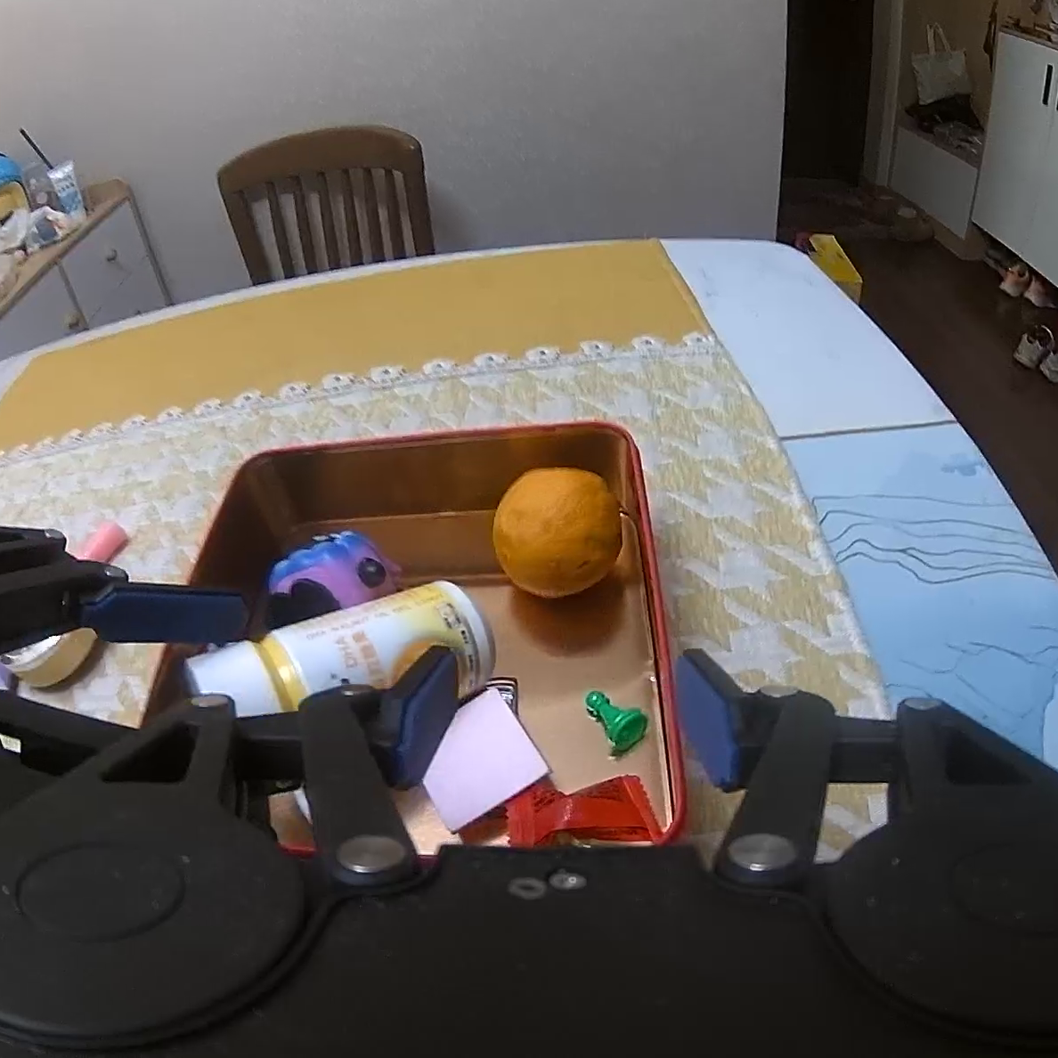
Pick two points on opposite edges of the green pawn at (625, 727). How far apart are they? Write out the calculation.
Physical span ≈ 2.3 cm
Opposite edges: (606, 695), (636, 746)
Span in the image = √((636 - 606)² + (746 - 695)²) = 59 px
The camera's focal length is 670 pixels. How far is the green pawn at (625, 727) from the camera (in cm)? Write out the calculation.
Distance = focal length · physical span / span in the image = 670 · 2.3 / 59 = 26.1 cm
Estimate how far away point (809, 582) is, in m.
0.291
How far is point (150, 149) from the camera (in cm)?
94.8
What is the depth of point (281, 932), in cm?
4.2
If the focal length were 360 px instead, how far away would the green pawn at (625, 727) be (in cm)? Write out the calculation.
Distance = focal length · physical span / span in the image = 360 · 2.3 / 59 = 14.0 cm
